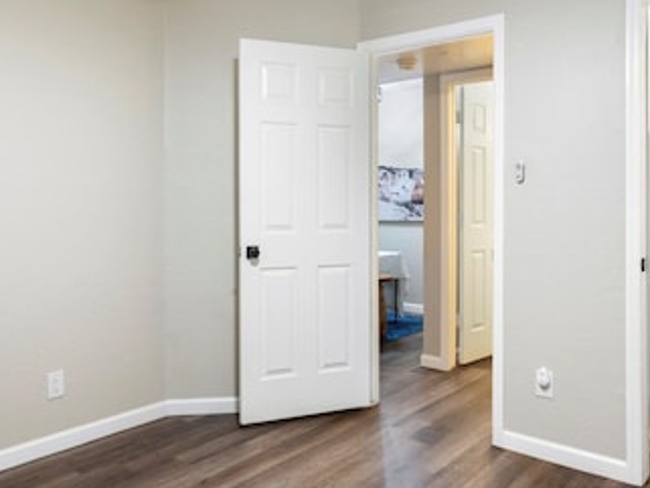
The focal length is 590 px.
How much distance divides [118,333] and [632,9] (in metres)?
3.04

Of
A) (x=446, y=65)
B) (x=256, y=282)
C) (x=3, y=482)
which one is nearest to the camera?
(x=3, y=482)

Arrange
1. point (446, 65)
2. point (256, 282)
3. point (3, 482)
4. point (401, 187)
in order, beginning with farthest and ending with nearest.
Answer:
point (401, 187) > point (446, 65) > point (256, 282) > point (3, 482)

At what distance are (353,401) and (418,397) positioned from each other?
514 millimetres

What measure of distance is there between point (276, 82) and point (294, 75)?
12cm

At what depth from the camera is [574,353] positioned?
9.52 ft

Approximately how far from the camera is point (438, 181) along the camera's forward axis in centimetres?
453

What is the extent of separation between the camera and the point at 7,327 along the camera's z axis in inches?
112

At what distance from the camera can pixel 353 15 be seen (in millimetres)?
3600

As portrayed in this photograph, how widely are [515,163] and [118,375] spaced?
95.4 inches

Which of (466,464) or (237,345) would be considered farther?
(237,345)

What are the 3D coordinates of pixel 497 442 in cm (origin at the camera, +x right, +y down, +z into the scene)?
(88, 101, 316)

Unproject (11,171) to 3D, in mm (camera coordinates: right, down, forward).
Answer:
(-1514, -357, 2827)

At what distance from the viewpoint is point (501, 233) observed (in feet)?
10.2

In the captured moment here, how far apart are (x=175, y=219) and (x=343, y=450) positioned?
5.26ft

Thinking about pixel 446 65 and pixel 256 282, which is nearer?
pixel 256 282

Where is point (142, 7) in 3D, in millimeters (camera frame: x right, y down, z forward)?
(-1053, -1371, 3320)

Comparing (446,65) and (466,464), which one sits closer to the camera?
(466,464)

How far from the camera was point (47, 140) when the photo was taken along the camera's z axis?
2954mm

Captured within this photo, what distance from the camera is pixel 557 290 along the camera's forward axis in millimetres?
2931

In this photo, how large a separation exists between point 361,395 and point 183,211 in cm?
155

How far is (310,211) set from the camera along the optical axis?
3.48m

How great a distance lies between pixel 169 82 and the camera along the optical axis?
348cm
